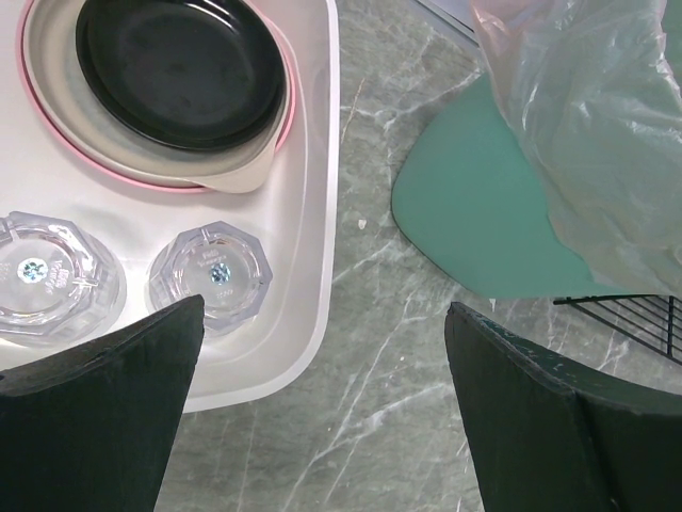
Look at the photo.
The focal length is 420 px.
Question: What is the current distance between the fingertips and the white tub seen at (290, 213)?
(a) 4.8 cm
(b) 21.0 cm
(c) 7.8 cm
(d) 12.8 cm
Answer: b

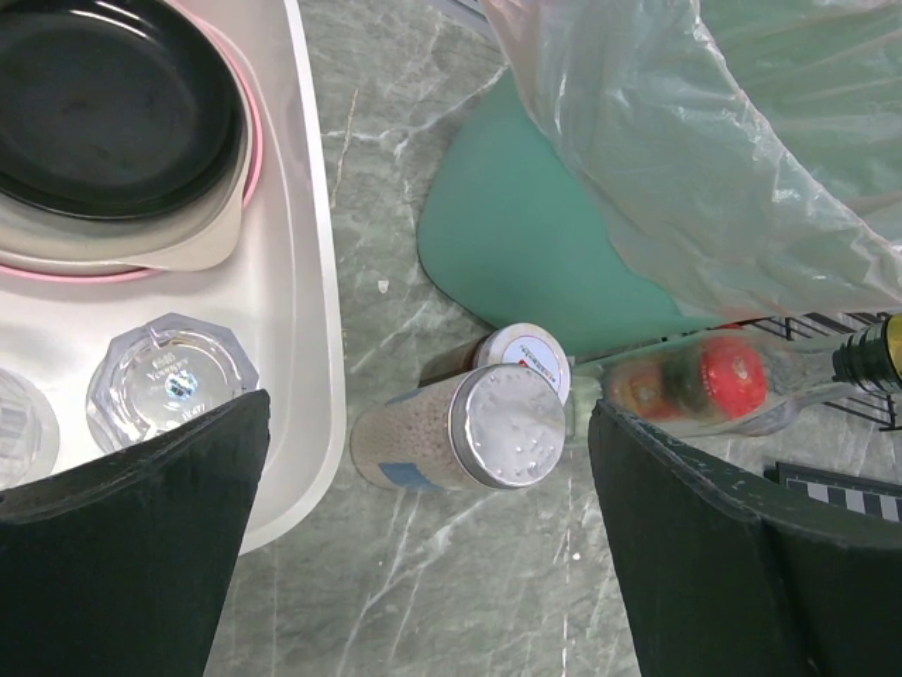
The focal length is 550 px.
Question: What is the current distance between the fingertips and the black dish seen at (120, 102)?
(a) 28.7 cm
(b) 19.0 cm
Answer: a

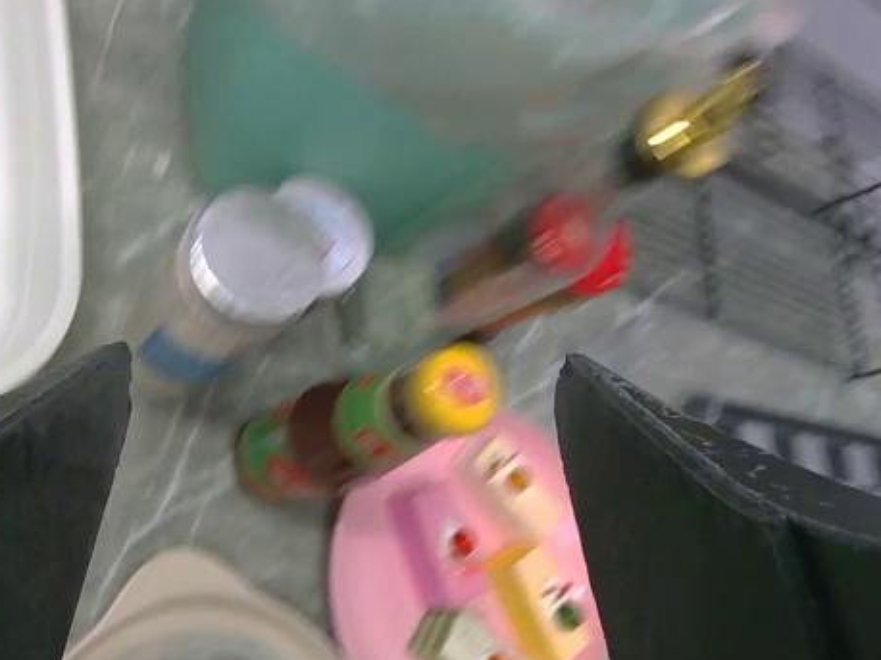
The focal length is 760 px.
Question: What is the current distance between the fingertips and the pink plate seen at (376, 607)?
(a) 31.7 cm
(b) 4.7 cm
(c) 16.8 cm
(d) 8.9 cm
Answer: a

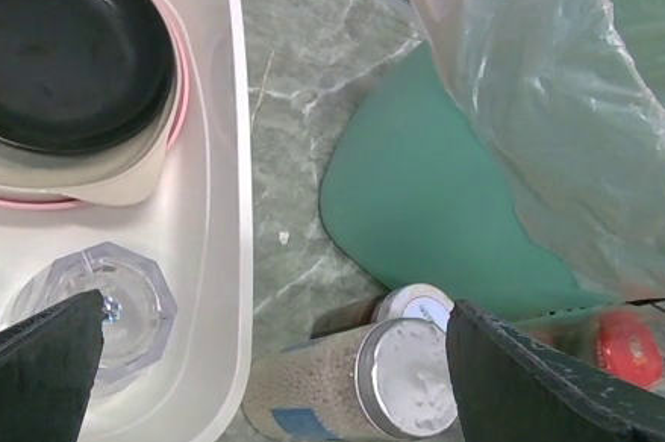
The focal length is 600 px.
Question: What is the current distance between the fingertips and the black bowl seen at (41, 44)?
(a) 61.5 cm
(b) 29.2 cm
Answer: b

